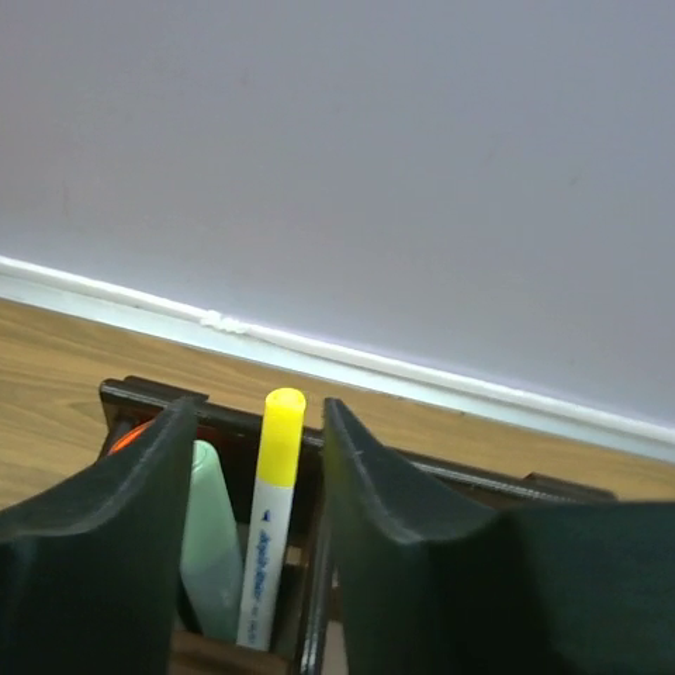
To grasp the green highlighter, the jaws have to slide left.
